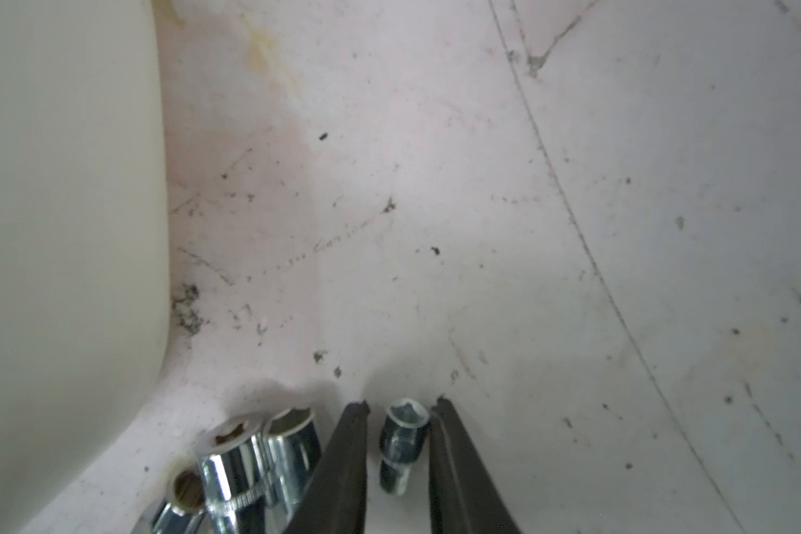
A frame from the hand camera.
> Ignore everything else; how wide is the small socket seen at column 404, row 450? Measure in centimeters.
1.1 cm
